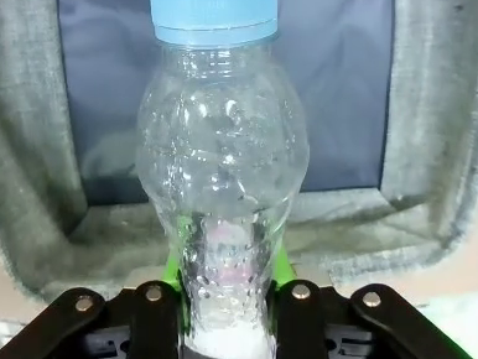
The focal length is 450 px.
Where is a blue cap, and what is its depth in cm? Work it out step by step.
Position in the image: (207, 5)
Edges: (151, 9), (276, 2)
Apparent size = √((276 − 151)² + (9 − 2)²) = 125 px
True size ≈ 2.8 cm
Distance = focal length × true size ÷ apparent size = 450 × 2.8 ÷ 125 = 10.1 cm
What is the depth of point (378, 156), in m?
0.298
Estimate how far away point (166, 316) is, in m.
0.099
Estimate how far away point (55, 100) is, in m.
0.271
